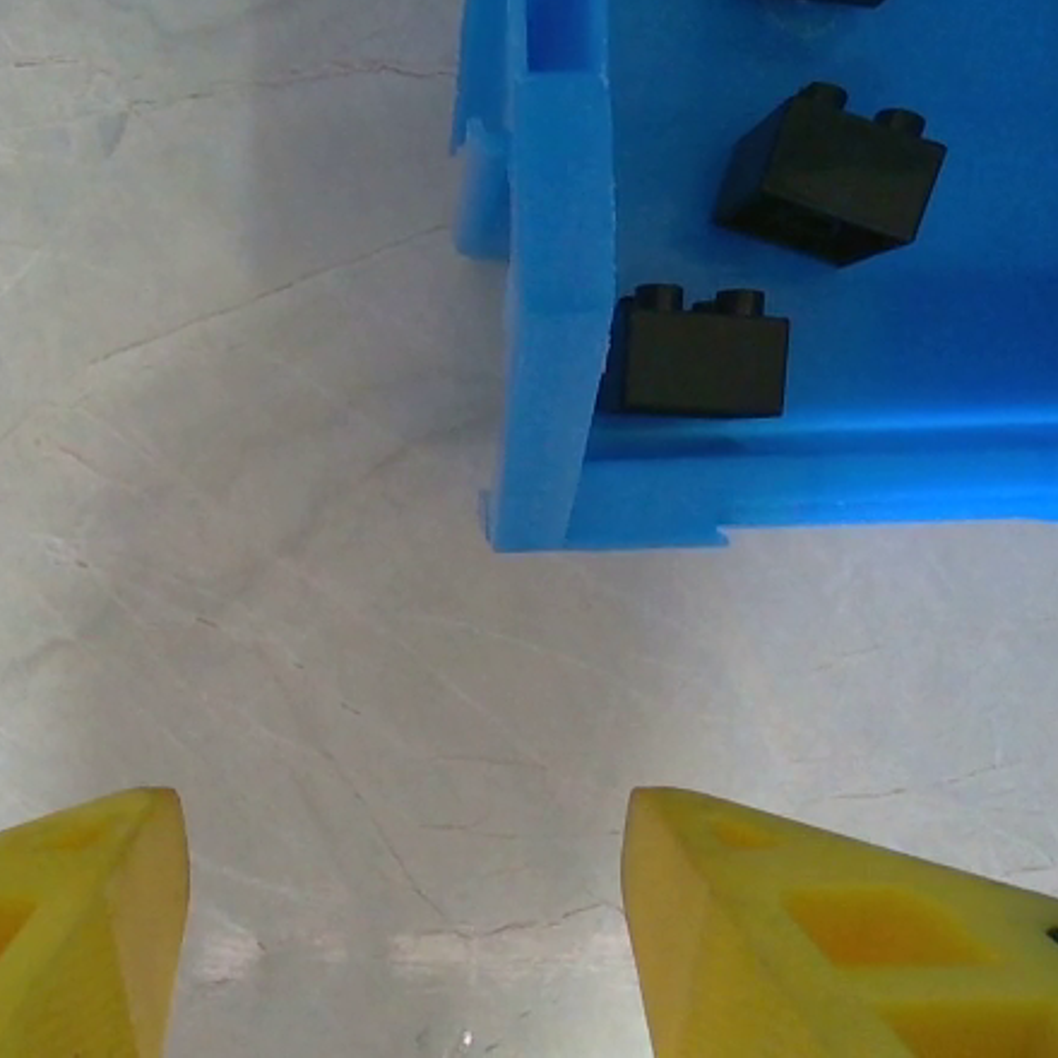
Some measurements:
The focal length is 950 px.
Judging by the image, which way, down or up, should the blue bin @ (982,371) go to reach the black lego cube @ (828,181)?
Up

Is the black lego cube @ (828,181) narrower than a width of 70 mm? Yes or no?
Yes

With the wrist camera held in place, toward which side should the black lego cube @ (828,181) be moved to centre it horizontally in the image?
Left

